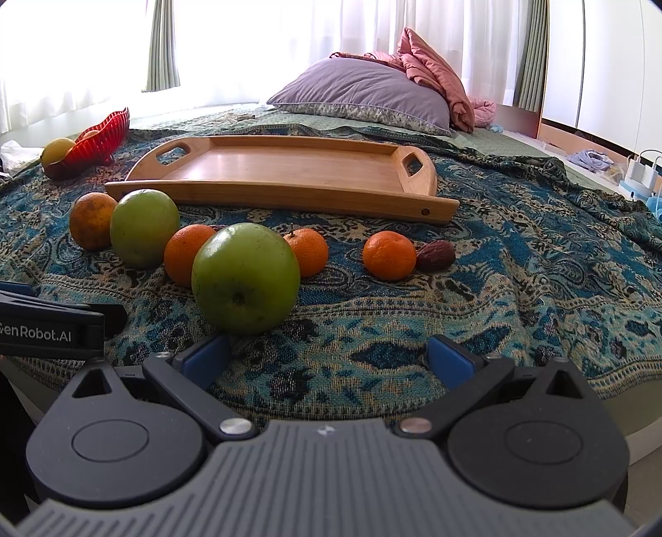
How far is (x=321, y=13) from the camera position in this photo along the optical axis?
1275 mm

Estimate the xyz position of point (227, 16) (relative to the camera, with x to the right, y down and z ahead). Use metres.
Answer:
(-0.599, -1.463, 1.269)

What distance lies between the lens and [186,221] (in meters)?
0.259

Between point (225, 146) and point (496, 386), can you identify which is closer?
point (496, 386)

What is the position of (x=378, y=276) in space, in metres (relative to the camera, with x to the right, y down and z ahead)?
(0.030, 0.005, 0.197)

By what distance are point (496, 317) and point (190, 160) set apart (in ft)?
1.440

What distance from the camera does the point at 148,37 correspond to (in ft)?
3.752

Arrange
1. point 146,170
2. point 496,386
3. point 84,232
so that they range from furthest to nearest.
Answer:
point 146,170, point 84,232, point 496,386

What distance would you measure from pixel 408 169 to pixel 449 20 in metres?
1.645

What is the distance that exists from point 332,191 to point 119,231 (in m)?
0.179

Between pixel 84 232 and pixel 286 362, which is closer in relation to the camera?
pixel 286 362

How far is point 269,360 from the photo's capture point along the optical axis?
0.452 ft

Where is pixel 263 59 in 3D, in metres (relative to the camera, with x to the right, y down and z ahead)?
(-0.387, -1.204, 1.455)

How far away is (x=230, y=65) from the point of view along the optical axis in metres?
1.472

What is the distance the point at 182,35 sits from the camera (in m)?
1.305

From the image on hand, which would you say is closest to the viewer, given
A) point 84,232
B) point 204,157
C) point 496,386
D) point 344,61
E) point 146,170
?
point 496,386

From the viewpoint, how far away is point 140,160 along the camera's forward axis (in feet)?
1.055

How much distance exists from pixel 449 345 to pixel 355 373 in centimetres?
4.4

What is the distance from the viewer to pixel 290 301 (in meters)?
0.148

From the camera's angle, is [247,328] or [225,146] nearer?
[247,328]

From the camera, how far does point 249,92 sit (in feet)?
5.184

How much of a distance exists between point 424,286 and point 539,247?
0.165m

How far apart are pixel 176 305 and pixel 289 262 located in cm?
7.5
